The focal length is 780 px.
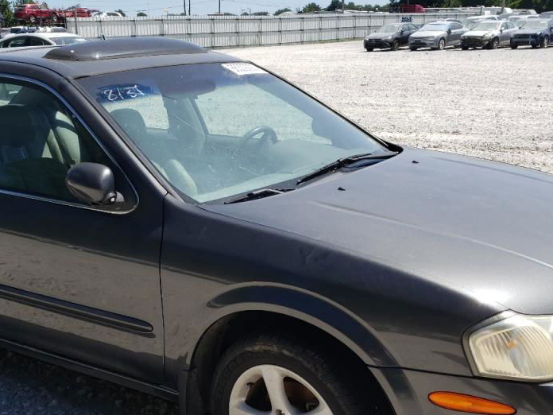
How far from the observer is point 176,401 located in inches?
121

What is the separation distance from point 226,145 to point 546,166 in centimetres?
665

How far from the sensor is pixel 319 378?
2.60 meters

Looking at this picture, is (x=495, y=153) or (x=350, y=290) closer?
(x=350, y=290)

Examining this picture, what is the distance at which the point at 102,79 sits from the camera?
343 centimetres

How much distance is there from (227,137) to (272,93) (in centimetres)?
54

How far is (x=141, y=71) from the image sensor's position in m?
3.61

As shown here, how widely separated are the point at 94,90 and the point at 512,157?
7.55 meters

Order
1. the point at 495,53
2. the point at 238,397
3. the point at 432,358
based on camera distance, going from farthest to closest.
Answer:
the point at 495,53, the point at 238,397, the point at 432,358

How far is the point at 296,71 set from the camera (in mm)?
25022

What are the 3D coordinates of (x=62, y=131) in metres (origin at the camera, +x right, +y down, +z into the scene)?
(-0.92, -0.33, 3.34)

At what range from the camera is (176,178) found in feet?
10.2

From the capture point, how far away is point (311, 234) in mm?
2728

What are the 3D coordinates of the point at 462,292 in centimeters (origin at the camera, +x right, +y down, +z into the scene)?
(57, 26, 243)

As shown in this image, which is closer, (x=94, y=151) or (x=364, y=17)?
(x=94, y=151)

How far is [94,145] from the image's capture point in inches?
125

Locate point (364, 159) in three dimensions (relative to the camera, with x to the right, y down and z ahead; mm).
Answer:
(407, -222, 3724)

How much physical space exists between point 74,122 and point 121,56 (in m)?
0.57

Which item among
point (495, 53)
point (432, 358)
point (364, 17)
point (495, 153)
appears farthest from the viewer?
point (364, 17)

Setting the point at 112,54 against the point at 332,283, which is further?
the point at 112,54

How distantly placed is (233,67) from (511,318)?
7.12 feet

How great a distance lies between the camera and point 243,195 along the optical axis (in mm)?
3111

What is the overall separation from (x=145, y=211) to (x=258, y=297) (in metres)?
0.61
